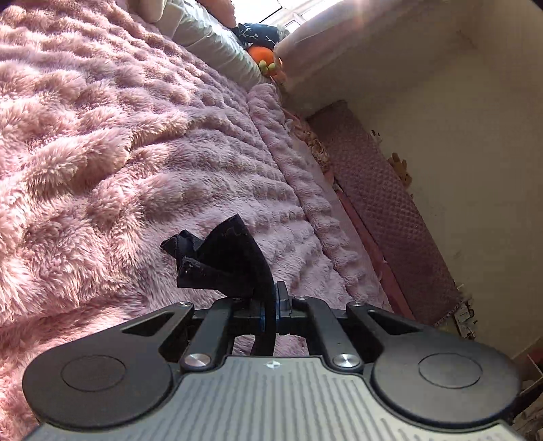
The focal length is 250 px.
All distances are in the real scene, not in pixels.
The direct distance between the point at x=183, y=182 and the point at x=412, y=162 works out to 2.3 m.
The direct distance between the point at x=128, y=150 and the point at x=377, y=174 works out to 2.0 m.
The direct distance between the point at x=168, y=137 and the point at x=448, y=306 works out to 2.3 m.
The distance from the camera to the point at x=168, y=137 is 0.4 m.
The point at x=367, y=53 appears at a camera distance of 1.4 m.
